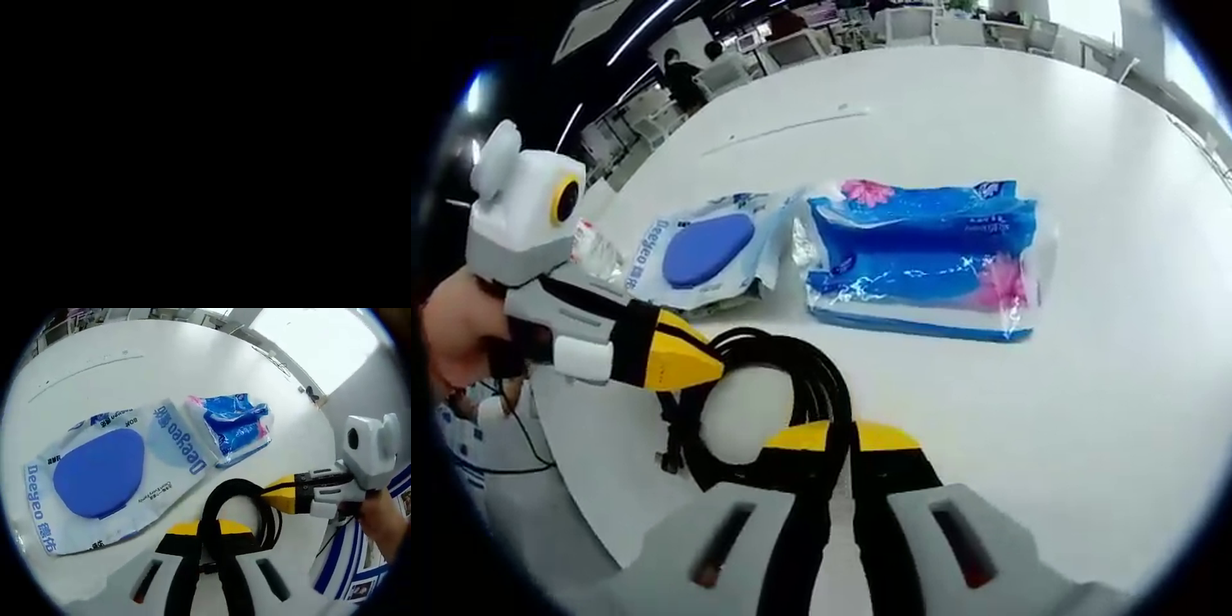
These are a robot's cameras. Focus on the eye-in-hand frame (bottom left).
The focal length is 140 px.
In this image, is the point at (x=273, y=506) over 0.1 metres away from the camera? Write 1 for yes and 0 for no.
1
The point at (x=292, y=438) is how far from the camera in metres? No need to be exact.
0.28
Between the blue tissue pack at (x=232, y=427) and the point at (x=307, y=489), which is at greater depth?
blue tissue pack at (x=232, y=427)
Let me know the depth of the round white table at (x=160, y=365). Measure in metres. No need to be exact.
0.20
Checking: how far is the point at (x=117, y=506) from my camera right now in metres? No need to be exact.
0.09
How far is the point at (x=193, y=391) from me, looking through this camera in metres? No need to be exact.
0.20
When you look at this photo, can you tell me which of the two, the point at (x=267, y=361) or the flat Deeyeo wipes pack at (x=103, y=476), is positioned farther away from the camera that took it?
point at (x=267, y=361)
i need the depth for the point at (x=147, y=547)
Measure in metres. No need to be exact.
0.09
